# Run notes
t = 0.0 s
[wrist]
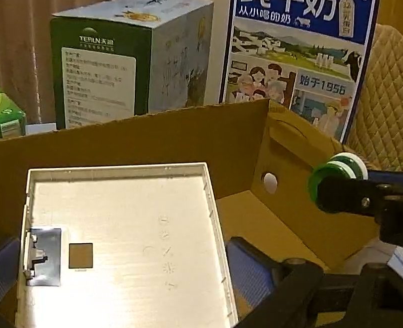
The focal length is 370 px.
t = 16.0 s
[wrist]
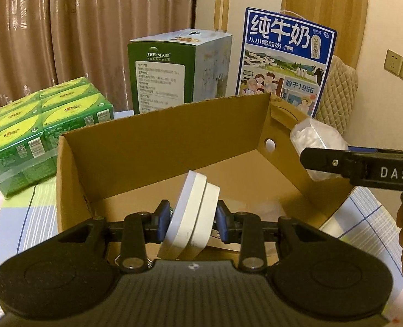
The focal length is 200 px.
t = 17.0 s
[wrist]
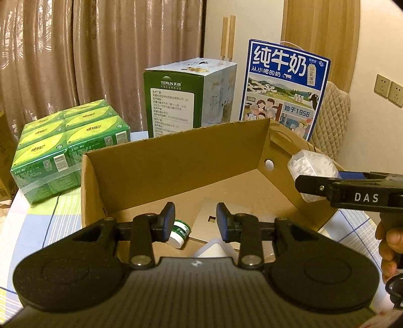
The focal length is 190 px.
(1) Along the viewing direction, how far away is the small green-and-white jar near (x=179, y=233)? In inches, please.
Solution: 10
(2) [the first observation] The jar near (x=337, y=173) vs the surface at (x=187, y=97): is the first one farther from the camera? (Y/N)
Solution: N
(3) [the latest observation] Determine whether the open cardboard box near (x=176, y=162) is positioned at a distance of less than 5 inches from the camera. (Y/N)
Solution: N
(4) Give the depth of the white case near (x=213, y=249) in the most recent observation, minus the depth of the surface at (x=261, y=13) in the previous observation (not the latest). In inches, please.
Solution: -5
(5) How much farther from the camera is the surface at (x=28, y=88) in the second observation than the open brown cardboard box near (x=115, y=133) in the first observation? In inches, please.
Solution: 24
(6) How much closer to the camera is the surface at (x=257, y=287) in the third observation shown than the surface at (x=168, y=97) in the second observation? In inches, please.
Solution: 11
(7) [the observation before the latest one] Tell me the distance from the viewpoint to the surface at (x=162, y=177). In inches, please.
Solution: 13
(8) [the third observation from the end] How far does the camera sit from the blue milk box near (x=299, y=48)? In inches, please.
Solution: 21
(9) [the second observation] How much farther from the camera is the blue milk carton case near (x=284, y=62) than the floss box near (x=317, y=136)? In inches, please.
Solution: 10
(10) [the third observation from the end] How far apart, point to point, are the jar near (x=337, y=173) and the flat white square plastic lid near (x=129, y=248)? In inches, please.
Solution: 5
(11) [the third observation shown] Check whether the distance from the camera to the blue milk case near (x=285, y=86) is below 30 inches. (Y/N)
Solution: Y
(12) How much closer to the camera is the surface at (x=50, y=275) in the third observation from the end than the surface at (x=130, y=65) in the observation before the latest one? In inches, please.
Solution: 7
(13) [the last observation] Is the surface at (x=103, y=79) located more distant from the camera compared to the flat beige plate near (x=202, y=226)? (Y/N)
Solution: Y
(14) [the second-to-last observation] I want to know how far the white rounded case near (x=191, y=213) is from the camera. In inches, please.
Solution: 5
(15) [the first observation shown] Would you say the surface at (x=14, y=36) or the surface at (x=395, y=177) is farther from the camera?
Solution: surface at (x=14, y=36)
